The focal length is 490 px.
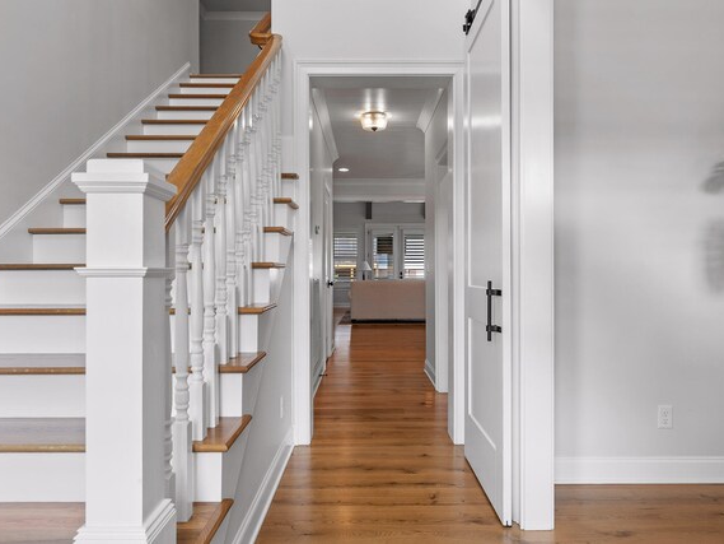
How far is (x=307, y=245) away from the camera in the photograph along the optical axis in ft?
9.69

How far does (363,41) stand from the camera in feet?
9.55

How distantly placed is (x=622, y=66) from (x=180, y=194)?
2.20m

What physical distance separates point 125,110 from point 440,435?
3078 millimetres

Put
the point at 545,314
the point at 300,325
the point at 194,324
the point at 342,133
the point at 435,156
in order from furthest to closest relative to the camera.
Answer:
1. the point at 342,133
2. the point at 435,156
3. the point at 300,325
4. the point at 545,314
5. the point at 194,324

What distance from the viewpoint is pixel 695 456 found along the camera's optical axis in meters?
2.34

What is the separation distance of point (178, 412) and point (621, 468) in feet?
6.87

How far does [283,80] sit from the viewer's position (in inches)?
114

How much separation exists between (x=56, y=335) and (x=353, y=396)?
246 centimetres

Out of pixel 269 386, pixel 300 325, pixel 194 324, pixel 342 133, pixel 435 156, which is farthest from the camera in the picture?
pixel 342 133

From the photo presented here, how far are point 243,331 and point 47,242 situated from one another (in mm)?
1287

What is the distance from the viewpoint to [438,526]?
76.8 inches

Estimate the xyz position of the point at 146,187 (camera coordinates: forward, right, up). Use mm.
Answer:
(1030, -446, 174)

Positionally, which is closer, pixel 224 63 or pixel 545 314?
pixel 545 314

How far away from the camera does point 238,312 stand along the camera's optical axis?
1.88 meters

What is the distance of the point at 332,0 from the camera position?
291cm

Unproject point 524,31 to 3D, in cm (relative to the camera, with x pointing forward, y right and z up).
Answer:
(188, 63, 93)

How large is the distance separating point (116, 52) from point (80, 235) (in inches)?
63.9

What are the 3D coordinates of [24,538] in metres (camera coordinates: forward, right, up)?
(1.19, -0.81, -0.64)

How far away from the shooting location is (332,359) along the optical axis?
5595mm

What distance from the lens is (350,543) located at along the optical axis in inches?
72.4

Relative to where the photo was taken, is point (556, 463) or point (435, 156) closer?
point (556, 463)

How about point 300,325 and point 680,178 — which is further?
point 300,325
